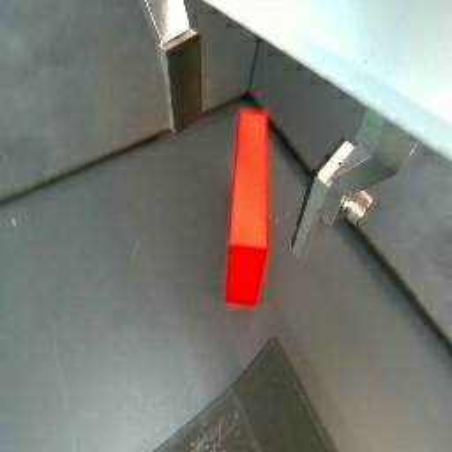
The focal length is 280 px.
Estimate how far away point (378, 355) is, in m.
0.20
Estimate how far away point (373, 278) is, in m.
0.23
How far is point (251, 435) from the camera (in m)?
0.17
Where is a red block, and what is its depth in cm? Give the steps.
Location: (248, 226)
Opposite edges: (232, 206), (267, 208)
Size in pixels = √((267 - 232)² + (208 - 206)²) = 35 px
Actual size ≈ 2.3 cm
Distance = focal length · actual size / size in pixels = 280 · 2.3 / 35 = 18.4 cm
